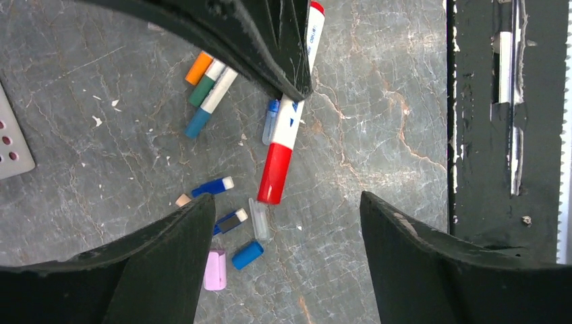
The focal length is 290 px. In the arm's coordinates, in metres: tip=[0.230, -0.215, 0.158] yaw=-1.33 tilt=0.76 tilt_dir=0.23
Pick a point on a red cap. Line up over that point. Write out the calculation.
Red cap: at (276, 165)
Going straight down, the gripper lands at: (286, 199)
Offset right in the image ≈ -0.005 m
Offset up in the image ≈ 0.018 m
Image right, in the arm's axes = (cos(yaw), sin(yaw)) = (cos(-1.33), sin(-1.33)) = (0.238, -0.971)
Image up, in the arm's axes = (-sin(yaw), cos(yaw)) = (0.971, 0.238)
Move = offset right × image right + offset up × image up = -0.005 × (0.238, -0.971) + 0.018 × (0.971, 0.238) = (0.016, 0.009) m
Target = tip + move = (0.230, -0.215) + (0.016, 0.009) = (0.246, -0.206) m
Distance to move = √(0.016² + 0.009²) = 0.018 m
Lined up already (within 0.02 m)? 0.018 < 0.02, so yes
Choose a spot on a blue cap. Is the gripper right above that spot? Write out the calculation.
Blue cap: at (253, 251)
Going straight down, the gripper lands at: (286, 199)
Offset right in the image ≈ -0.036 m
Offset up in the image ≈ -0.088 m
Image right, in the arm's axes = (cos(yaw), sin(yaw)) = (cos(-1.33), sin(-1.33)) = (0.238, -0.971)
Image up, in the arm's axes = (-sin(yaw), cos(yaw)) = (0.971, 0.238)
Move = offset right × image right + offset up × image up = -0.036 × (0.238, -0.971) + (-0.088) × (0.971, 0.238) = (-0.094, 0.014) m
Target = tip + move = (0.230, -0.215) + (-0.094, 0.014) = (0.136, -0.201) m
Distance to move = √((-0.094)² + 0.014²) = 0.095 m
Lined up (within 0.02 m)? 0.095 ≥ 0.02, so no
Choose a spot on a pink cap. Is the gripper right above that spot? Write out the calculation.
Pink cap: at (215, 269)
Going straight down, the gripper lands at: (286, 199)
Offset right in the image ≈ -0.074 m
Offset up in the image ≈ -0.104 m
Image right, in the arm's axes = (cos(yaw), sin(yaw)) = (cos(-1.33), sin(-1.33)) = (0.238, -0.971)
Image up, in the arm's axes = (-sin(yaw), cos(yaw)) = (0.971, 0.238)
Move = offset right × image right + offset up × image up = -0.074 × (0.238, -0.971) + (-0.104) × (0.971, 0.238) = (-0.119, 0.047) m
Target = tip + move = (0.230, -0.215) + (-0.119, 0.047) = (0.111, -0.168) m
Distance to move = √((-0.119)² + 0.047²) = 0.128 m
Lined up (within 0.02 m)? 0.128 ≥ 0.02, so no
